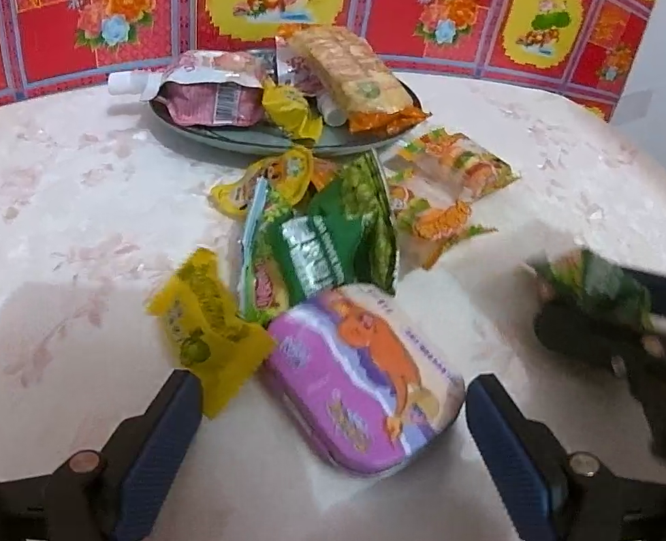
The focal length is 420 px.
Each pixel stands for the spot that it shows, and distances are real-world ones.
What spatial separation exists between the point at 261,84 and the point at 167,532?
213mm

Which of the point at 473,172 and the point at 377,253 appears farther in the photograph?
the point at 473,172

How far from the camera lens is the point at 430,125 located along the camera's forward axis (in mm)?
278

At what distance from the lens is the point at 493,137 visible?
0.278 meters

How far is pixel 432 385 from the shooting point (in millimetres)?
117

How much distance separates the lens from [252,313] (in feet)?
0.441

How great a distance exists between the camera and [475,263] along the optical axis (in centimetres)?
18.1

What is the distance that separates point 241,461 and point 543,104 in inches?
15.95

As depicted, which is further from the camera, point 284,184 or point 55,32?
point 55,32

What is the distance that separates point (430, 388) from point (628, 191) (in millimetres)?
262

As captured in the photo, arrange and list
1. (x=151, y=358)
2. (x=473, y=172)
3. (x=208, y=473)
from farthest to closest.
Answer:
(x=473, y=172), (x=151, y=358), (x=208, y=473)

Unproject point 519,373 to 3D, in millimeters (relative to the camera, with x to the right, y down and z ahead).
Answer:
(70, 38, 141)

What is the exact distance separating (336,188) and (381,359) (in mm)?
64

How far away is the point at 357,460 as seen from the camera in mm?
98

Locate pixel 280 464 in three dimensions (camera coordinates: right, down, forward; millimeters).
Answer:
(-15, 56, 110)

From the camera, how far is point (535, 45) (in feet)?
1.237

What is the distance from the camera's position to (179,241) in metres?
0.165

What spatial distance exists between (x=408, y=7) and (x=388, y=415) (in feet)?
1.141

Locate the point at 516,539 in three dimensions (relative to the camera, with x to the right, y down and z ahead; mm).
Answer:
(56, 82, 98)

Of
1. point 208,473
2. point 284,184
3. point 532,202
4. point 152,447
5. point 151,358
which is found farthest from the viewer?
point 532,202

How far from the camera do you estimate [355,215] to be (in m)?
0.135

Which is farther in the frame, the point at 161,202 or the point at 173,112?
the point at 173,112

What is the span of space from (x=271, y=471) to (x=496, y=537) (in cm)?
7.1
